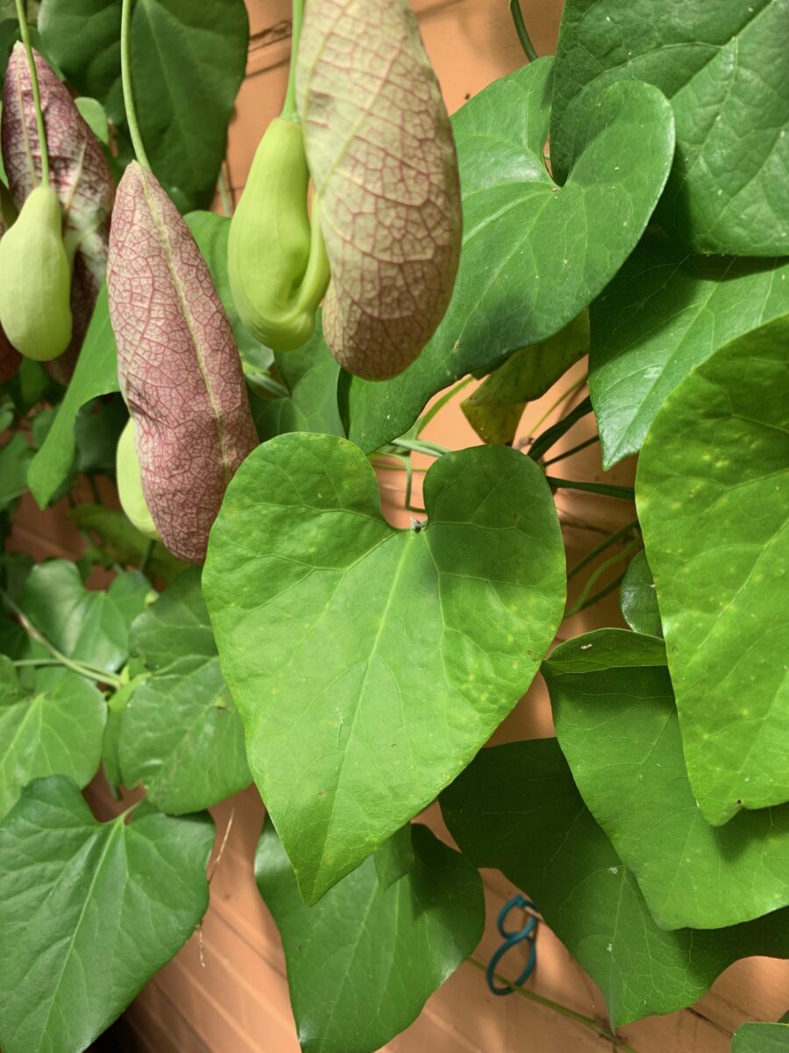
Am I right that the purple veined flower bud @ column 174, row 367 is wider than 4.3 cm?

no

how wide the large green leaf @ column 373, row 632 is (centimeters)?

8.4 cm

From the image, estimate how long the curved green flower bud @ column 278, row 243 really is. Use centimeters.

4.6 cm

